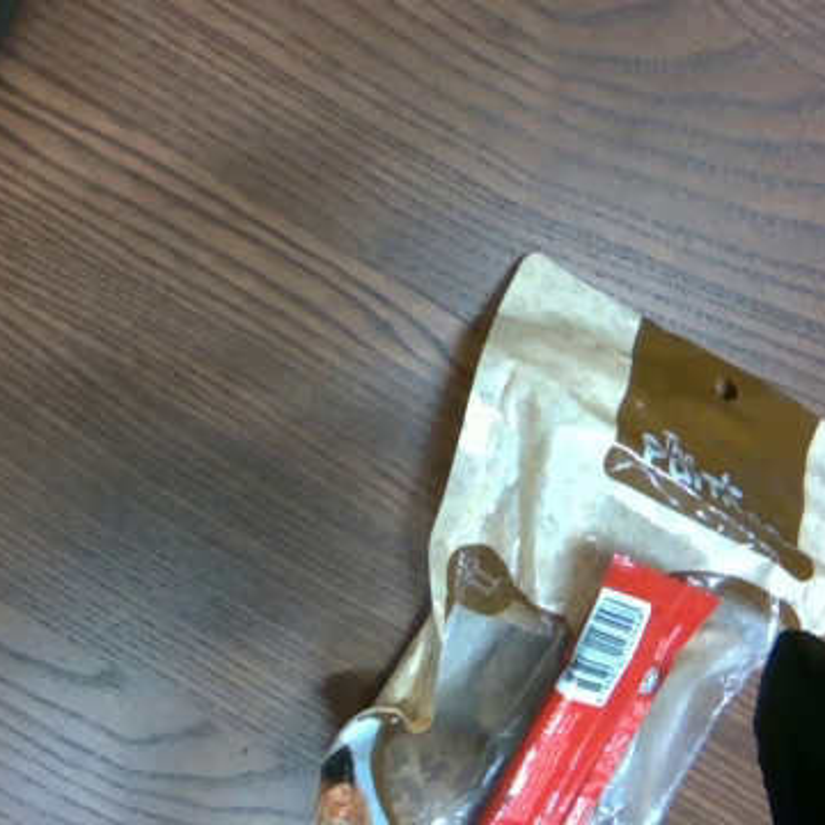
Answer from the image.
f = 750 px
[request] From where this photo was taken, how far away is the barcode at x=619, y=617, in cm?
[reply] Around 20 cm.
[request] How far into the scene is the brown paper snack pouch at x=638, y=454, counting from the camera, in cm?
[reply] 21 cm or so.
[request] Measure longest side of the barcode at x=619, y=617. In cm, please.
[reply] Somewhere around 3 cm.
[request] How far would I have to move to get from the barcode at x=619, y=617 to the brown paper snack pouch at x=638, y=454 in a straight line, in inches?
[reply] roughly 2 in
